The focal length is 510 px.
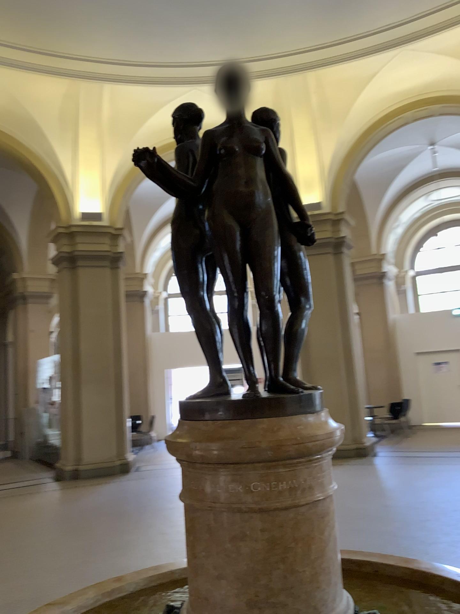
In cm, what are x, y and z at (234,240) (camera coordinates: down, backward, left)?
(-18, -144, -1)

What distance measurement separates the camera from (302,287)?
171cm

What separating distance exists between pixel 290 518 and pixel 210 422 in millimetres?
319

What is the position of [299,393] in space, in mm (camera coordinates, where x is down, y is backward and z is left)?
(242, -1411, -189)

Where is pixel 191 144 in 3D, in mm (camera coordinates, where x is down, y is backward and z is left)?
(-513, -1630, 125)

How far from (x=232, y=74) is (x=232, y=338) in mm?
767

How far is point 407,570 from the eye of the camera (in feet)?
6.82

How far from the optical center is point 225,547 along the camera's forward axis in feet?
4.37

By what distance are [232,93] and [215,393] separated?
0.87 meters

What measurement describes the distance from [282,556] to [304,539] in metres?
0.07

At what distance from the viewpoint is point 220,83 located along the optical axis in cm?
147

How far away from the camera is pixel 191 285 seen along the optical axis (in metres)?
1.61

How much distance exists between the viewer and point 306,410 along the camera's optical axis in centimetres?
140

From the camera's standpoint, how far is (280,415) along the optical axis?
1371 millimetres

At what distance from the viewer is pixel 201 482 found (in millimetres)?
1386

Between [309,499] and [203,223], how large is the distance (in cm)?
87

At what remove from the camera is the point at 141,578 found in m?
2.20
